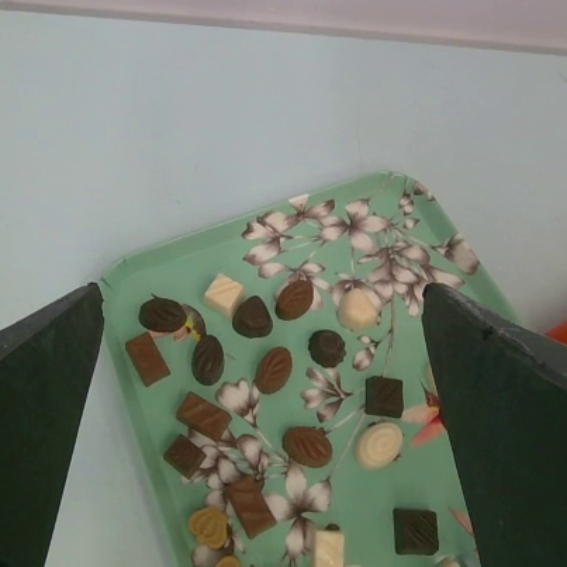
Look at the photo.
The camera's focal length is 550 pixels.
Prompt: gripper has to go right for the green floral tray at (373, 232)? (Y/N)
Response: Y

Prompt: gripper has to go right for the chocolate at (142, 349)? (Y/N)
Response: N

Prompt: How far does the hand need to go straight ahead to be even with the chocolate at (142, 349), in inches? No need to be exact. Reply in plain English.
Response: The along-axis distance from the fingertips to the chocolate at (142, 349) works out to 4 in.

